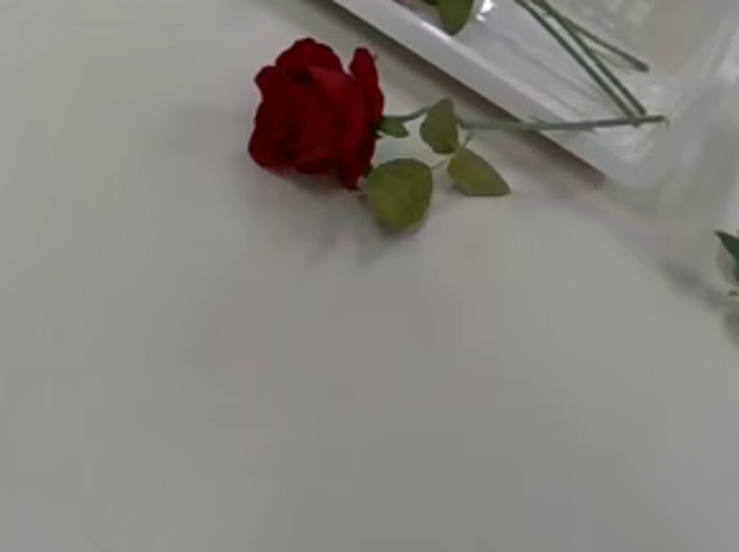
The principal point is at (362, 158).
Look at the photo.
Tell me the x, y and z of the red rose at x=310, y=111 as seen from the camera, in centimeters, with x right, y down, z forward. (-3.1, -2.8, 59.2)
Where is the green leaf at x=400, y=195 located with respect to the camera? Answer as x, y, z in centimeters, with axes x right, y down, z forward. (2.3, 2.2, 62.1)
